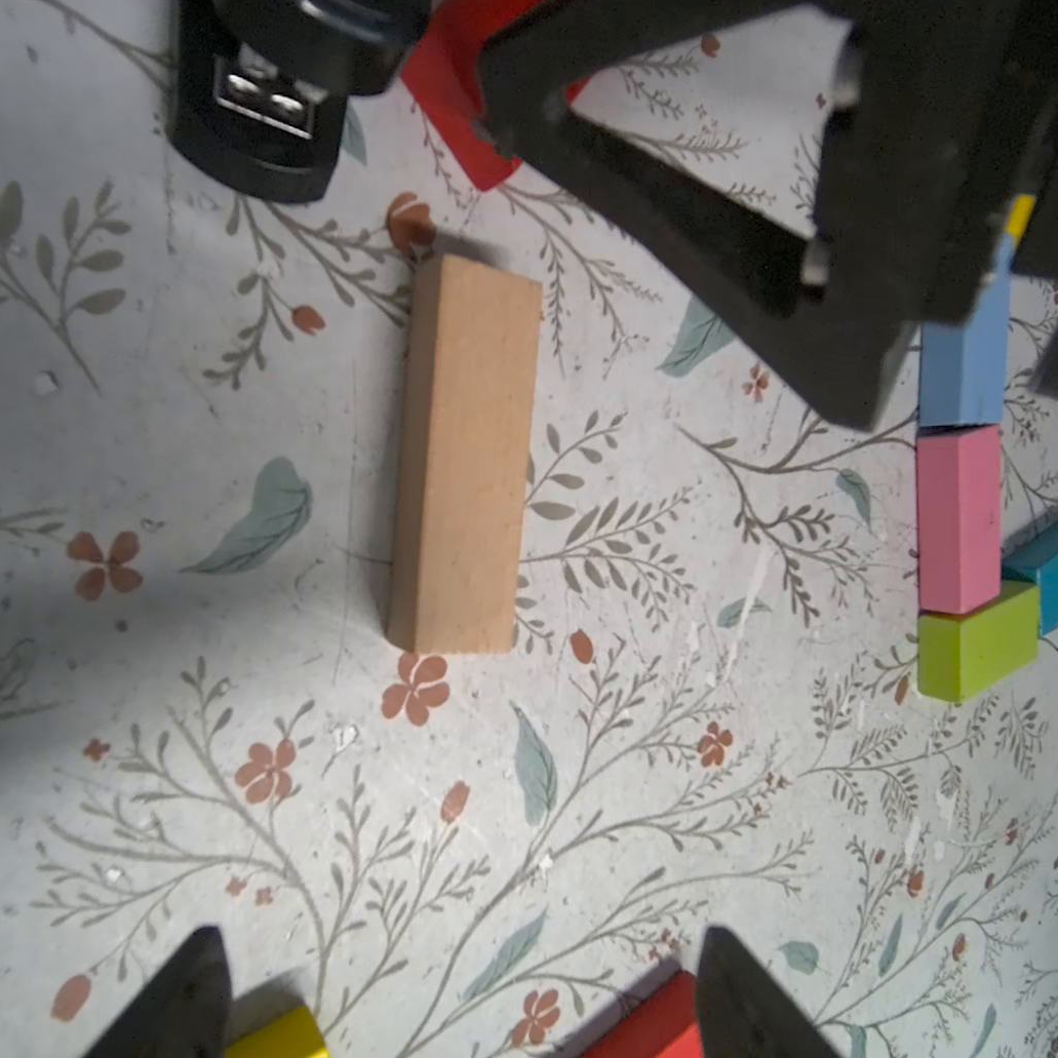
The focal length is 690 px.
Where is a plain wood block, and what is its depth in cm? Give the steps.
Location: (463, 453)
Edges: (397, 450), (530, 460)
Span in the image = √((530 − 397)² + (460 − 450)²) = 133 px
Actual span ≈ 2.8 cm
Depth = focal length × actual span / span in the image = 690 × 2.8 / 133 = 14.5 cm
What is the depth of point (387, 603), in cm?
15.0
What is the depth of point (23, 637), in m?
0.117
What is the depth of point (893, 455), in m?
0.241
